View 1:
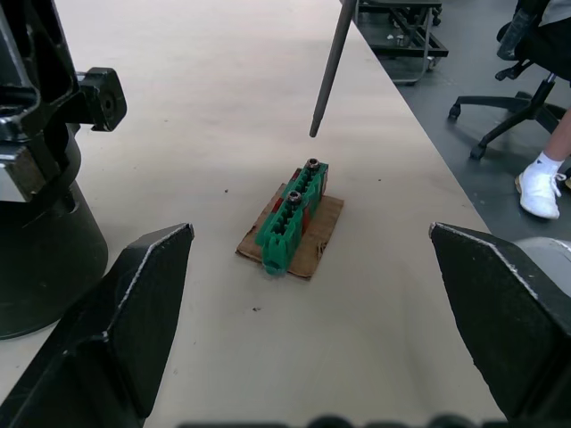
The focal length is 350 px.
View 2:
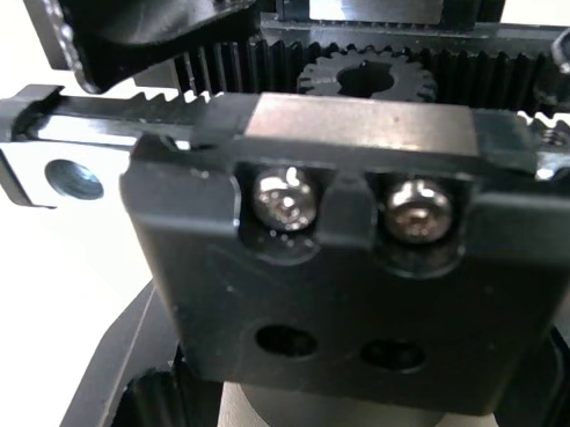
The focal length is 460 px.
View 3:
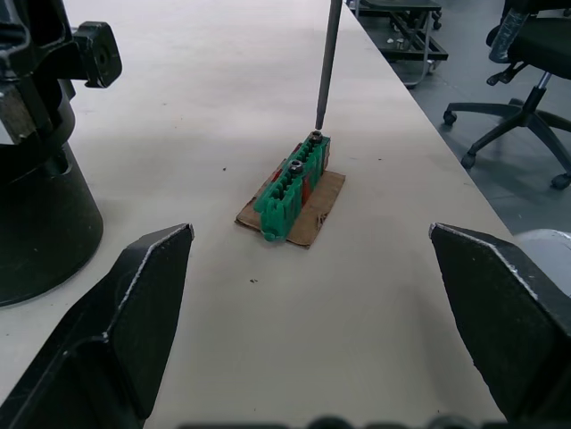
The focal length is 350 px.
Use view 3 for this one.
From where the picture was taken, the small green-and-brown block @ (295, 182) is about 117 millimeters away.
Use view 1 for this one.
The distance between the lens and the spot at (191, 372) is 96 millimeters.
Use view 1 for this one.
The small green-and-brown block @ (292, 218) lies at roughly 118 millimeters from the camera.
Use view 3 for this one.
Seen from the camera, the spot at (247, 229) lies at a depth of 123 millimeters.
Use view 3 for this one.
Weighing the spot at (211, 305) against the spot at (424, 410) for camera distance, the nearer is the spot at (424, 410).
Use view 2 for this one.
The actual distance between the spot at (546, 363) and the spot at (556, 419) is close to 8 millimeters.
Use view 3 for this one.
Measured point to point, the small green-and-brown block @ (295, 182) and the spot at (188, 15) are 268 millimeters apart.
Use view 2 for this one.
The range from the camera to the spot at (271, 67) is 66 millimeters.
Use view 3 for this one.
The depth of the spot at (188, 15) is 308 millimeters.
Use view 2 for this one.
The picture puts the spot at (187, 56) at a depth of 62 millimeters.
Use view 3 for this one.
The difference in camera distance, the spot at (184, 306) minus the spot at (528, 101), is -1087 millimeters.
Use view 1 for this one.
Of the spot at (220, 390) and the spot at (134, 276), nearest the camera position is the spot at (134, 276).
